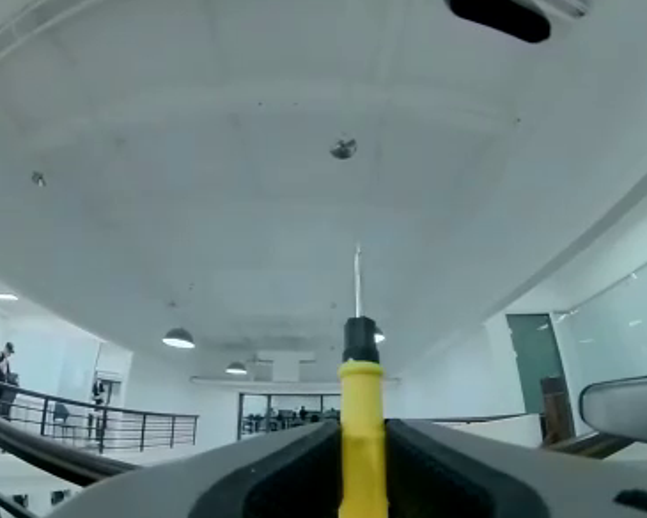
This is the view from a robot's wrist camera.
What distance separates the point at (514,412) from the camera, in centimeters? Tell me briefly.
237cm.
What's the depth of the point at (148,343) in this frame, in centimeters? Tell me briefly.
474cm or so.
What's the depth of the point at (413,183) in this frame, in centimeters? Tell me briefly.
Depth: 279cm.
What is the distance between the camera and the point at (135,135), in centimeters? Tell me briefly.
About 230cm from the camera.
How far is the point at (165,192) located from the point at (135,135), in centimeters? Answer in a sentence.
I'd say 71cm.
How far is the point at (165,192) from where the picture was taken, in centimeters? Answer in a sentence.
It's 284cm away.
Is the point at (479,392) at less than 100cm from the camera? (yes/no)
No
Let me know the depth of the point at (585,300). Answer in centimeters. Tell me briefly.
About 280cm.
